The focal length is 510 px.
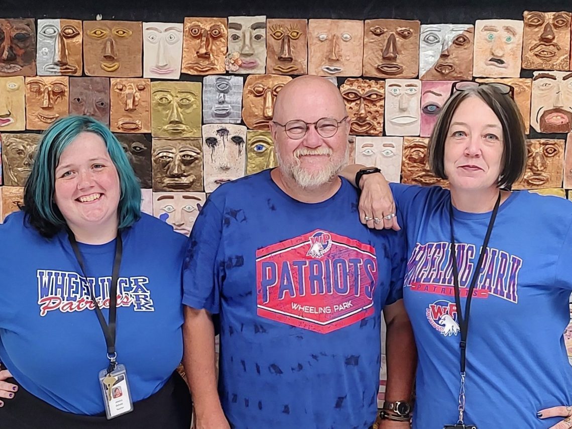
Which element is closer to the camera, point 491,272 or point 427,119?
point 491,272

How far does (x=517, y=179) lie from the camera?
48.9 inches

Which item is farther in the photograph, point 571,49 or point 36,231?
point 571,49

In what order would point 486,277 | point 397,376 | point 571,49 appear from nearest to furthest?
point 486,277
point 397,376
point 571,49

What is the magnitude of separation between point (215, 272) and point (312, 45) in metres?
0.93

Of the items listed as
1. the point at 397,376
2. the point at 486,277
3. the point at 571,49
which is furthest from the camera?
the point at 571,49

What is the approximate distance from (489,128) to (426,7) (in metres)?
0.79

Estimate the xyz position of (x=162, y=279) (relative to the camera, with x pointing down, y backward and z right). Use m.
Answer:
(0.17, -1.36, -0.33)

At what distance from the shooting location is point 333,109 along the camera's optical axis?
1.35 m

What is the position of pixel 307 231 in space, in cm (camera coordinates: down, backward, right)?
(5, -136, 6)

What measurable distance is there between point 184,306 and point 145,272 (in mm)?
143

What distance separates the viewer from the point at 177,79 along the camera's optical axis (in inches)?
72.0

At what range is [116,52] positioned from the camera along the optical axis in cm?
182

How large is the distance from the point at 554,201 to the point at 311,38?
100 cm

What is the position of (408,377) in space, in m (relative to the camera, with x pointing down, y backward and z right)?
(0.48, -1.51, 0.36)

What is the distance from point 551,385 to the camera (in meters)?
1.23

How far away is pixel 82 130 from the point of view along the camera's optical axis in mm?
1327

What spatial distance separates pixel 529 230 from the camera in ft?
4.01

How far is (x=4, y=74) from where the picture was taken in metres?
1.83

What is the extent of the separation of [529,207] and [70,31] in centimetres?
162

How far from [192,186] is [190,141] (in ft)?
0.53

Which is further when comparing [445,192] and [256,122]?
[256,122]

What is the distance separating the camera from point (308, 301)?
132 cm
